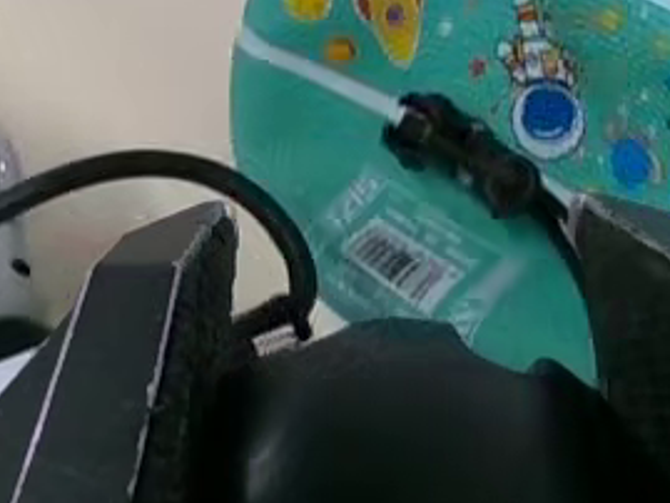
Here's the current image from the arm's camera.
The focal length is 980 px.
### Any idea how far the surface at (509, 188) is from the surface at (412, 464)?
~17 cm

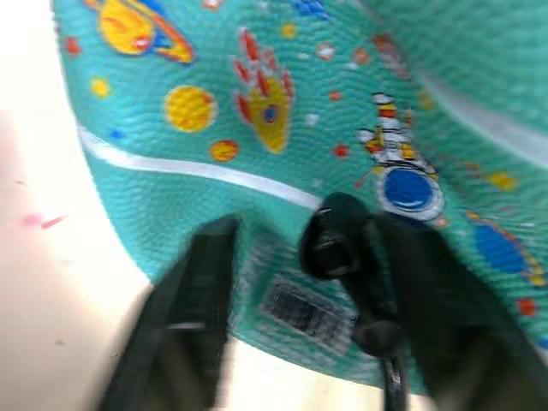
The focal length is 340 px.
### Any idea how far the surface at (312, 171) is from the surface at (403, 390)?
~7 cm

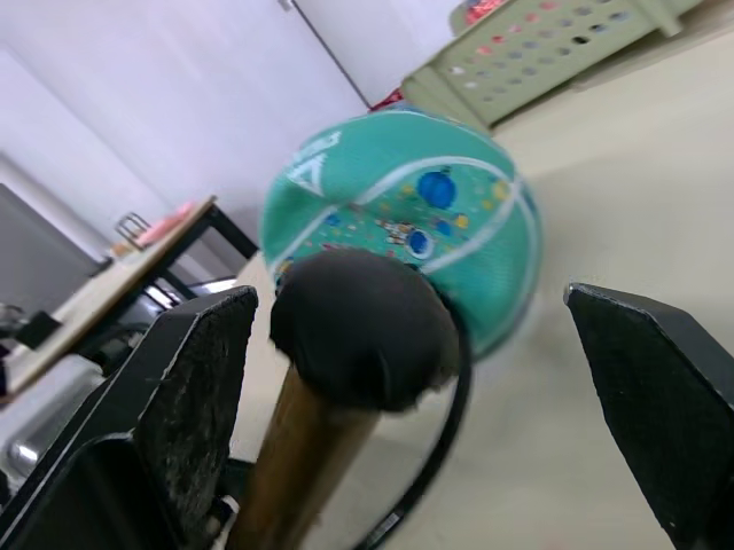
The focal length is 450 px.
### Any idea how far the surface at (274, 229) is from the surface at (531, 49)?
~34 cm

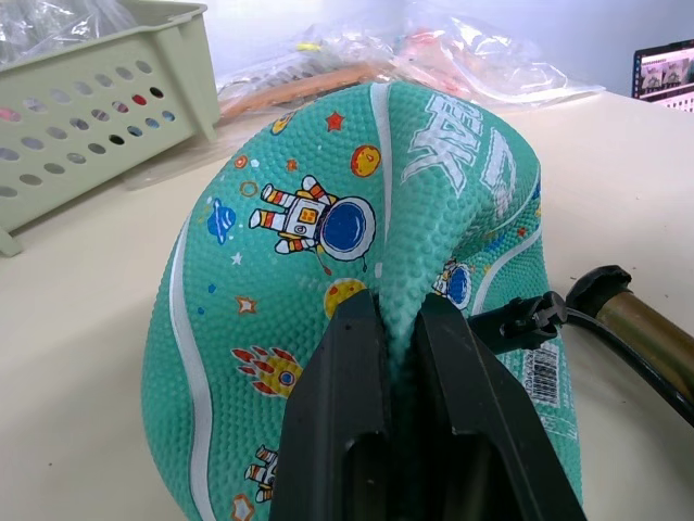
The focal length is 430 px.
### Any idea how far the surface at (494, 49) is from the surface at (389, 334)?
~65 cm

